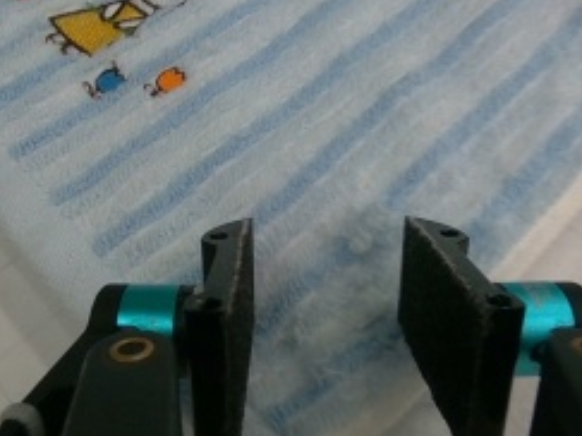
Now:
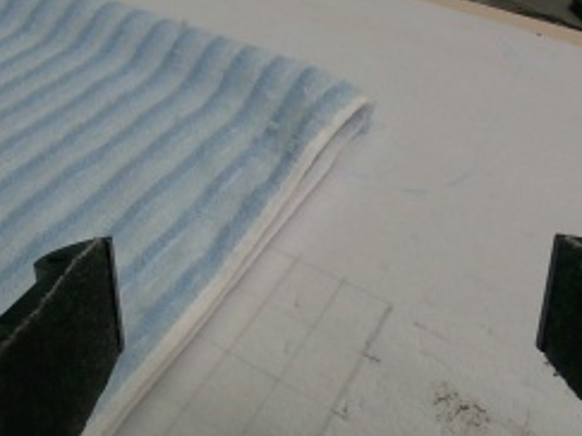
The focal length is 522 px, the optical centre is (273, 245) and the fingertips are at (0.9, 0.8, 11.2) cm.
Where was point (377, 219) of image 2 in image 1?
out of view
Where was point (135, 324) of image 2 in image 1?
[493, 196]
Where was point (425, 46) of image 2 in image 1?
out of view
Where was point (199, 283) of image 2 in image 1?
out of view
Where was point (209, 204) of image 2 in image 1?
[578, 38]
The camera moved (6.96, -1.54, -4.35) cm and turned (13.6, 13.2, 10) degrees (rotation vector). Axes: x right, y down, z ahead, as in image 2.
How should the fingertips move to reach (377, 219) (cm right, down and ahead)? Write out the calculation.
Same point in image 1: out of view, so can't triangulate
Depth by eye ~ 22.0 cm
Right of the camera = (x - centre x) * depth / focal length = (377 - 273) * 22.0 / 522 = 4.4 cm
Down from the camera = (y - centre y) * depth / focal length = (219 - 245) * 22.0 / 522 = -1.1 cm
From the fingertips = (right, down, depth) - fingertips = (4.4, -1.1, 22.0) - (0.9, 0.8, 11.2) = (3.5, -1.9, 10.8) cm
Between the fingers? no
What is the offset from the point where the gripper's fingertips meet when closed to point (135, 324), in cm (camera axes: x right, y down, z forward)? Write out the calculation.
Same point in image 1: (493, 196)
Lens distortion: small
Corrected for the turn = (493, 196) rotated by (-13.6, -13.2, -10) degrees = (361, 295)
Parallax in x = 361 - 135 = 226 px
Pixels from centre = 361 - 273 = 88 px
Depth = (focal length * move right - pixels from centre * move ahead) / parallax = (522 * 6.96 - 88 * (-4.35)) / 226 = (3633.12 - (-382.8)) / 226 = 4015.92 / 226 = 17.8 cm
Right of the camera = (x - centre x) * depth / focal length = (135 - 273) * 17.8 / 522 = -4.7 cm
Down from the camera = (y - centre y) * depth / focal length = (324 - 245) * 17.8 / 522 = 2.7 cm
From the fingertips = (right, down, depth) - fingertips = (-4.7, 2.7, 17.8) - (0.9, 0.8, 11.2) = (-5.6, 1.9, 6.6) cm
Between the fingers? no
